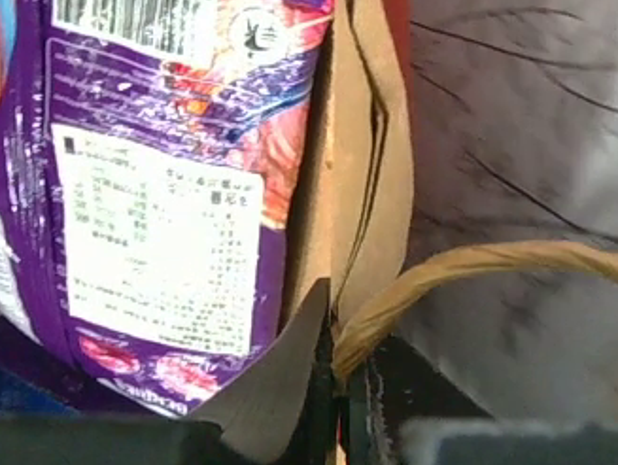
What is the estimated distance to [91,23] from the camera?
13.6 cm

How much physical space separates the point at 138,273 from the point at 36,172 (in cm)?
3.0

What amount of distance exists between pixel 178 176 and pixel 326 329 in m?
0.049

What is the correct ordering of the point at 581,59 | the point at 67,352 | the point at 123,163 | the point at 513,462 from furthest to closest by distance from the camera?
1. the point at 67,352
2. the point at 123,163
3. the point at 581,59
4. the point at 513,462

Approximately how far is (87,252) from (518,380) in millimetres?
93

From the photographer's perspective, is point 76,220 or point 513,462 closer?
point 513,462

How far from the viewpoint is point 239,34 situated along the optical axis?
0.127 meters

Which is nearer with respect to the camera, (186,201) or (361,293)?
(361,293)

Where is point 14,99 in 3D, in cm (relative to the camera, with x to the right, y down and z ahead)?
(-5.9, -2.7, 14.9)

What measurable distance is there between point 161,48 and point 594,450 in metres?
0.116

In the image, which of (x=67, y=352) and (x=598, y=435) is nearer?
(x=598, y=435)

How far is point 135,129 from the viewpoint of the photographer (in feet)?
0.471

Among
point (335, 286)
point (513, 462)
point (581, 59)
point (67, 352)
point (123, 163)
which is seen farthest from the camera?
point (67, 352)

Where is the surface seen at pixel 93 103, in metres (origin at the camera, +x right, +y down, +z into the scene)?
(-0.042, -0.025, 0.144)

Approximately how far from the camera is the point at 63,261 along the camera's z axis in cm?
16.4

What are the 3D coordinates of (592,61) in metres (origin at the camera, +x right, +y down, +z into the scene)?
(0.041, -0.025, 0.104)

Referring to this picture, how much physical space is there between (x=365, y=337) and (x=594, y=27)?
55 mm

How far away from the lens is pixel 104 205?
155 millimetres

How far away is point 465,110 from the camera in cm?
13.0

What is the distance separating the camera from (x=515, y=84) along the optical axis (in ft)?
0.387

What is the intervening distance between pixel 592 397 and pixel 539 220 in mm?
28

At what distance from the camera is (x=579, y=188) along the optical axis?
0.108 m

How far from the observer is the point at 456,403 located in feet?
0.279
